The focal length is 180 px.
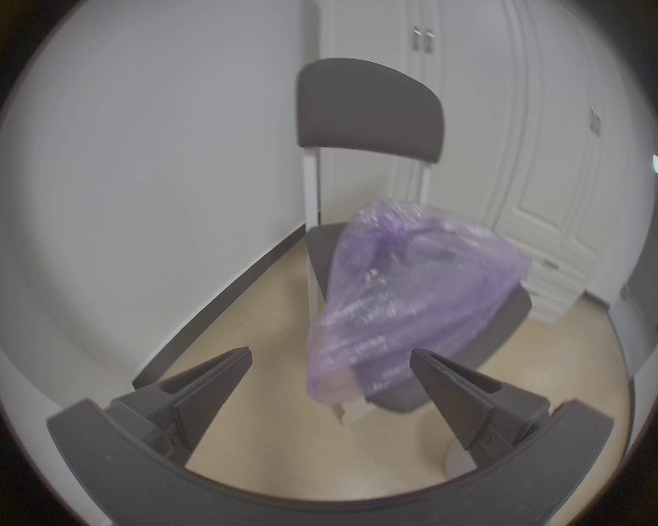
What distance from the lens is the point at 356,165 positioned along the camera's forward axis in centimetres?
69.0

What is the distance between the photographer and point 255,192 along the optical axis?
73.3 centimetres

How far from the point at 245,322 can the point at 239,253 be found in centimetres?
30.1

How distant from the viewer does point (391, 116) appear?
0.305 meters

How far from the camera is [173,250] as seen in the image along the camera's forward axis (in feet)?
1.509

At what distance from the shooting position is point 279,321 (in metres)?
0.697

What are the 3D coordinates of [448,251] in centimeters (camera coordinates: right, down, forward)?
(19.4, -2.0, 25.3)

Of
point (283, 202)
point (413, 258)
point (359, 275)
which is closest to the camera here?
point (359, 275)

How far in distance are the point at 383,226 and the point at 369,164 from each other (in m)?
0.514

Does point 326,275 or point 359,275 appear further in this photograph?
point 326,275

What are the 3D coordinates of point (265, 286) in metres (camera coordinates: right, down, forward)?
(-0.317, 0.115, 0.852)

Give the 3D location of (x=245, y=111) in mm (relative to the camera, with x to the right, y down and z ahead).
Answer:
(-328, -602, 528)

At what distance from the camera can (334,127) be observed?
290 mm

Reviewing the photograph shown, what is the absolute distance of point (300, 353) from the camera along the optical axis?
1.930 ft

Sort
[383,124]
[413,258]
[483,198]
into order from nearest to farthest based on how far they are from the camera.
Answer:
[413,258] → [383,124] → [483,198]

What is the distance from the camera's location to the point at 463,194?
568 millimetres

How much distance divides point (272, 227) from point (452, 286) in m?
0.872

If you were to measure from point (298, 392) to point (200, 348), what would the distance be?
1.375ft

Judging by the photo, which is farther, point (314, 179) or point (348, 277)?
point (314, 179)

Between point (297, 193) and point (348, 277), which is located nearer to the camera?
point (348, 277)

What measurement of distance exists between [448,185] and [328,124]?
55.7cm

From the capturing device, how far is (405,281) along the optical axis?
0.201 m

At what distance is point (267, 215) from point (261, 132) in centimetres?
39.3
